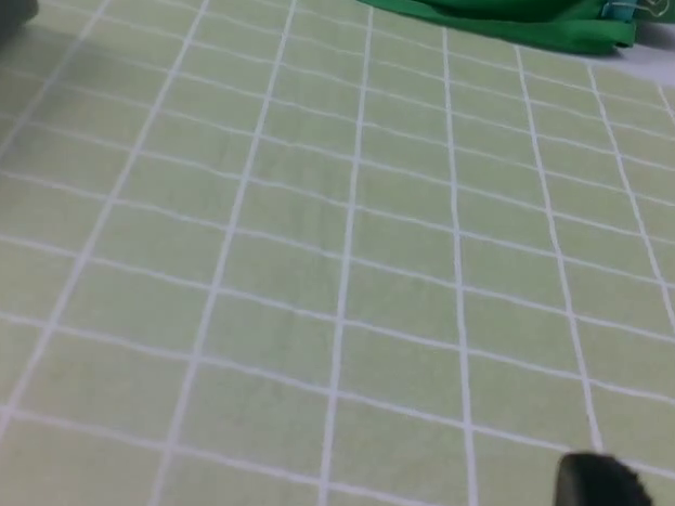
Check which of point [317, 247] and point [547, 209] is farther from the camera.
Answer: point [547, 209]
Find the depth of point [218, 456]. Answer in inches. Digits only.
Answer: 12.1
From this vantage point, how far off is point [168, 10] in inches? Digits only.
Answer: 21.4
farther from camera: point [524, 459] than point [164, 233]? Write 1 for yes and 0 for no.
Answer: 0
Find the depth of point [360, 113]. Answer in inches. Digits only.
Answer: 19.9
Any idea how far point [218, 456] is from point [547, 209] in inches? Digits only.
Answer: 9.1
